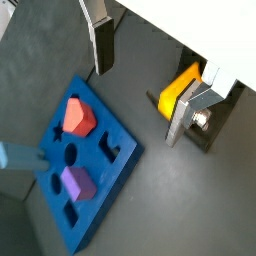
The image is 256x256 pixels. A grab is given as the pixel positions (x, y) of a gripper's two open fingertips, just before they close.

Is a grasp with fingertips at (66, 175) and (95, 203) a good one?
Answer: Yes

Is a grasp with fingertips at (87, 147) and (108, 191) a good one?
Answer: No

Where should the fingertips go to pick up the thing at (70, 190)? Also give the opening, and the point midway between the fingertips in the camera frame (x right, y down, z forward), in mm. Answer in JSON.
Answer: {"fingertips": [[82, 160], [83, 207]], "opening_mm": 70, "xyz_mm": [-85, 83, 319]}

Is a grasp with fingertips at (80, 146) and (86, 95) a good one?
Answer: Yes

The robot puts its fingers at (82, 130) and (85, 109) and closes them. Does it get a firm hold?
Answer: No

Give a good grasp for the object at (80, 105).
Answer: [[77, 142], [89, 99]]

